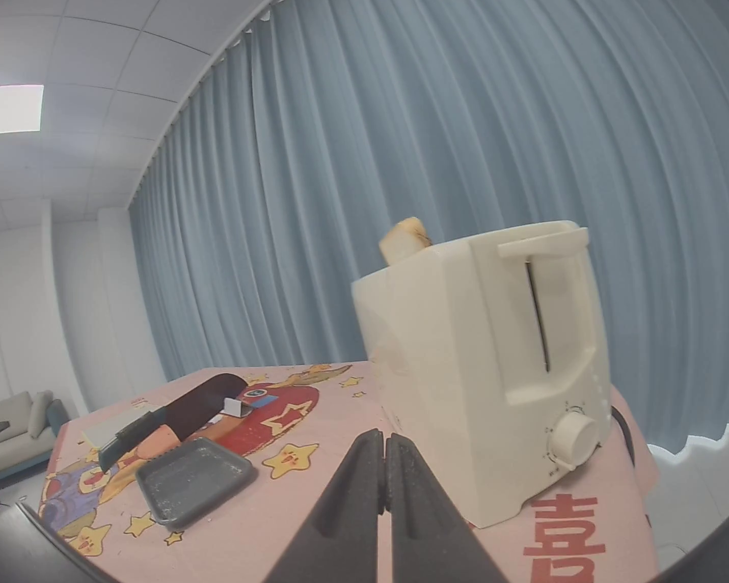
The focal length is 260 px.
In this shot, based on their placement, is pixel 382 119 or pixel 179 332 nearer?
pixel 382 119

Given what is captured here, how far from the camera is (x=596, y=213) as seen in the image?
59.8cm

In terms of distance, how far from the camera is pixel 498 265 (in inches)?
4.59

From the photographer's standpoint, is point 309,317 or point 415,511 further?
point 309,317

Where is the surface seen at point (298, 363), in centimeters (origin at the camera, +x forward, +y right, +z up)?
(134.2, -34.6, -37.2)

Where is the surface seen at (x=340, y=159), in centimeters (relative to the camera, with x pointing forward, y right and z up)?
(101.4, -10.3, 53.5)

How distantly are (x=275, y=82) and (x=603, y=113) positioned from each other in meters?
1.470

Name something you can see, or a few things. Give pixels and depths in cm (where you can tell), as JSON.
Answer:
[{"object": "round dial", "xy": [574, 439], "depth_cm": 10.0}, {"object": "slide lever", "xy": [535, 240]}]

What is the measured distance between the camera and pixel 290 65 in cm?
110.1

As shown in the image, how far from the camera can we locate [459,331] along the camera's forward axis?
0.112 m

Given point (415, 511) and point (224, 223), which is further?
point (224, 223)

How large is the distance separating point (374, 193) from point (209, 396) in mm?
822

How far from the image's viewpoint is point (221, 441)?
308 mm

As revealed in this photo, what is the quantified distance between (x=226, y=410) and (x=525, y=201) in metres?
0.897

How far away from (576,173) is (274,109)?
1411mm

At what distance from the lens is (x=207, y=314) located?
1889mm

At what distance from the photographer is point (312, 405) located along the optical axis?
37.5 cm

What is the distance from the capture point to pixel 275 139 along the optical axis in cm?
121.4
